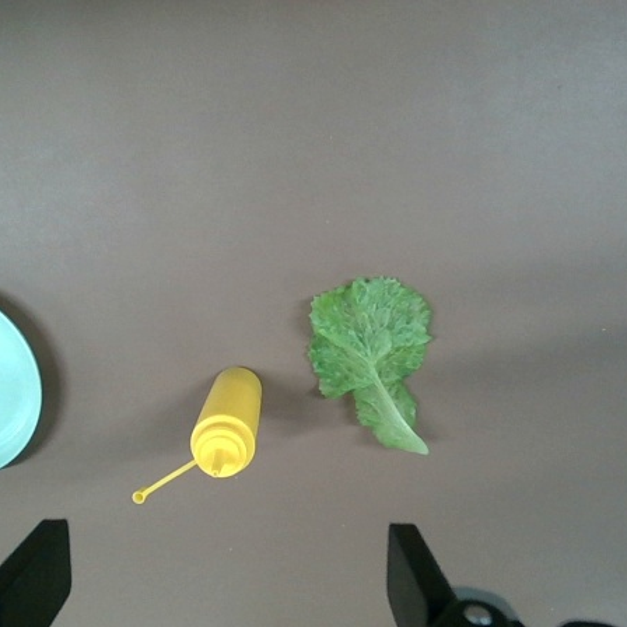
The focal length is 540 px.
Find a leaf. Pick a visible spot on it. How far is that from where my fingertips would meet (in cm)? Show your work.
Where the fingertips would meet: at (233, 535), depth: about 16.4 cm
Leaf: at (370, 322), depth: about 49.4 cm
Forward = object depth - fingertip depth = 49.4 - 16.4 = 33.0 cm
Right of the fingertips: about 10.3 cm
Down from the fingertips: about -7.4 cm
Distance = sqrt(forward^2 + right^2 + down^2) = sqrt(33.0^2 + 10.3^2 + (-7.4)^2) = 35.4 cm
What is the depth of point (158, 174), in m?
0.489
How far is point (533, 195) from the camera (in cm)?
47.7
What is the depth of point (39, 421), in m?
0.549
